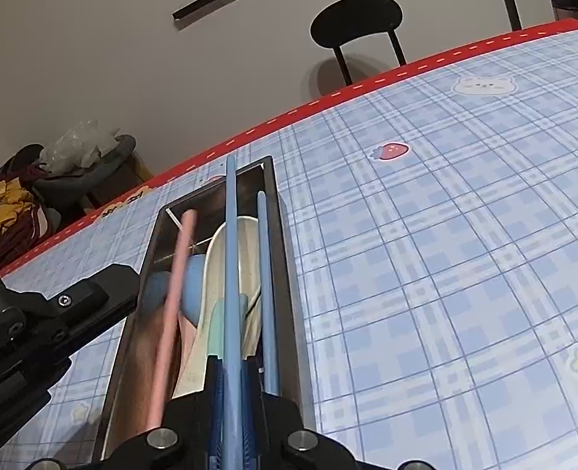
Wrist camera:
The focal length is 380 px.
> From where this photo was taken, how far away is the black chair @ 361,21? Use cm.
approximately 83.6 centimeters
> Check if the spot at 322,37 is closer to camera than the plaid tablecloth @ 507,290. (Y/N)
N
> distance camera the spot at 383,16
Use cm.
approximately 80.9 centimeters
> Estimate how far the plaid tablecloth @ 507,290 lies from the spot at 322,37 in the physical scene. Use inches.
approximately 35.9 inches
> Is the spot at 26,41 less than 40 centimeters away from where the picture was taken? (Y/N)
N
